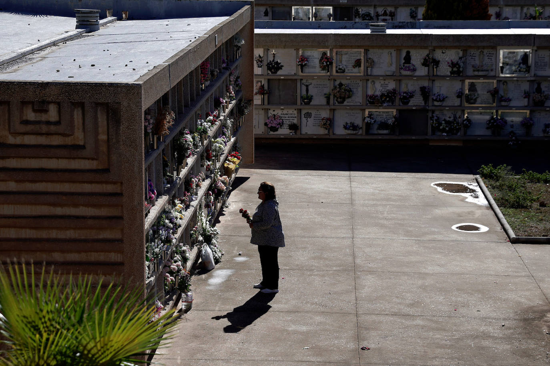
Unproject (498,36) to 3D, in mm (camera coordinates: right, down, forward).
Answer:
(4949, -3258, 16984)

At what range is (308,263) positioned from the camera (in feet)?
33.9

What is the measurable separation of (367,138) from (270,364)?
1098 centimetres

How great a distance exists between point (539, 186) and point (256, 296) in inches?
284

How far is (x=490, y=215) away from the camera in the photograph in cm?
1262

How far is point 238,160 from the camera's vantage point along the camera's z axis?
1352cm

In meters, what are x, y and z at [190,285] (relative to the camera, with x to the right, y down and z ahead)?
(-1.01, 1.23, 9.20)

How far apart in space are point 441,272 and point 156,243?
413cm

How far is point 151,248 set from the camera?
746cm

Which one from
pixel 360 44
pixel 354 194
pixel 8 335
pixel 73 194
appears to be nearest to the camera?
pixel 8 335

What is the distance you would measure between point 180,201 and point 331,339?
8.16 ft

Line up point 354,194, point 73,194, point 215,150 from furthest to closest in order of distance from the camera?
point 354,194, point 215,150, point 73,194

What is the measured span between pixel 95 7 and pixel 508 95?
9194mm

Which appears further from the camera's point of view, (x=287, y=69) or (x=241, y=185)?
(x=287, y=69)

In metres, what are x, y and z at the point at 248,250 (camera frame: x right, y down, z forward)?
(-0.38, 0.96, 10.86)

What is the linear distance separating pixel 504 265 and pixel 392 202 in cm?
328

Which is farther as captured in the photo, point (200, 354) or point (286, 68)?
point (286, 68)

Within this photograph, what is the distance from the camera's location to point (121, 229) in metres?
6.64

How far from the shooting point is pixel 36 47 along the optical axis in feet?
30.7

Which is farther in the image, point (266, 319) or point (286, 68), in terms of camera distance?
point (286, 68)

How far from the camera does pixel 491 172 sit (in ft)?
48.5

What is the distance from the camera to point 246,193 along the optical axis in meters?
13.9

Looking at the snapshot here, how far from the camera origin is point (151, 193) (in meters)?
7.39
